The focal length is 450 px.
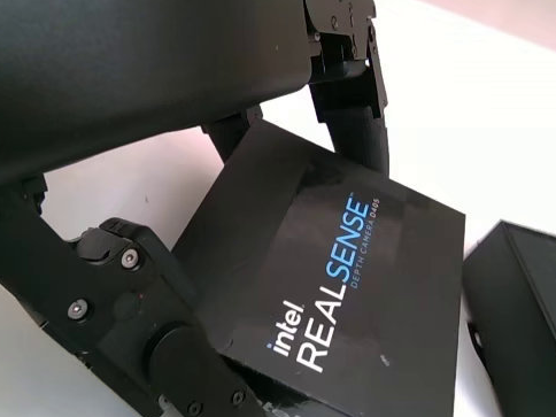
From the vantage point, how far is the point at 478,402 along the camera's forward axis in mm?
184

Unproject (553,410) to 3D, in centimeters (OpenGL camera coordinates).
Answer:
(9.4, -6.9, -16.0)

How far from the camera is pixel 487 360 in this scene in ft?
0.640

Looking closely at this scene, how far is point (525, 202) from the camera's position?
0.931 feet

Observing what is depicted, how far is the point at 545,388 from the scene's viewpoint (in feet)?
0.538

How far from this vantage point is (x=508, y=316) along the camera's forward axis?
7.42 inches

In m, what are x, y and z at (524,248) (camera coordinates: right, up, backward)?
(0.105, -0.017, -0.194)

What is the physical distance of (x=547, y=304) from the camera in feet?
0.571

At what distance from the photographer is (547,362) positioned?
165 mm

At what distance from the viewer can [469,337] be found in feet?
0.676

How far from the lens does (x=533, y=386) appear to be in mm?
169
